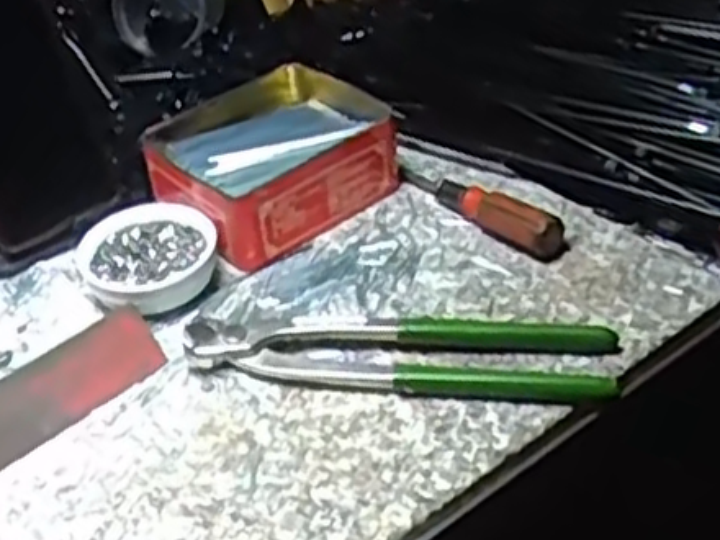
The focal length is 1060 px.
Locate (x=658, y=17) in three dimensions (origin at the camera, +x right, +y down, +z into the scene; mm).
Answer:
(177, -151, 641)

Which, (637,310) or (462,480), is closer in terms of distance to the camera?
(462,480)

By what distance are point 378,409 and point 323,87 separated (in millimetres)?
248

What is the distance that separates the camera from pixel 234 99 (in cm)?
64.4

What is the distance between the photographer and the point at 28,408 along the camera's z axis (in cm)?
47.9

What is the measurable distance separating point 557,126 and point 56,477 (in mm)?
342

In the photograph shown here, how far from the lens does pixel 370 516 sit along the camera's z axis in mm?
435

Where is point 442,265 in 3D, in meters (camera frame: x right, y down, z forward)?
(0.043, -0.002, 0.563)

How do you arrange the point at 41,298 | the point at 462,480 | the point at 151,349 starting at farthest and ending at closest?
the point at 41,298 > the point at 151,349 > the point at 462,480

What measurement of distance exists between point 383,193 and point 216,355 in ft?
0.546

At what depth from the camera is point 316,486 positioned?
44.9 centimetres

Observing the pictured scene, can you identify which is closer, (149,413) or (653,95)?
(149,413)

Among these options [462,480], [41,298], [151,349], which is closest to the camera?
[462,480]

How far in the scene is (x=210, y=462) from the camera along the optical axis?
18.20 inches

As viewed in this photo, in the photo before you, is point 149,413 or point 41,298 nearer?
point 149,413

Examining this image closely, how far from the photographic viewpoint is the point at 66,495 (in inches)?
17.91

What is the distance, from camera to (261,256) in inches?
22.24

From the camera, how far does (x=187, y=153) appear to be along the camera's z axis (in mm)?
620

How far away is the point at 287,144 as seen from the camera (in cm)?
61.6

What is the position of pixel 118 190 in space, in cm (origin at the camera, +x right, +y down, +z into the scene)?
(-14.1, -4.6, 60.9)

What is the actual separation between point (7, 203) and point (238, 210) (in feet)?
0.432

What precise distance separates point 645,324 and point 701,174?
0.366 feet

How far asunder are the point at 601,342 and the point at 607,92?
19.4cm
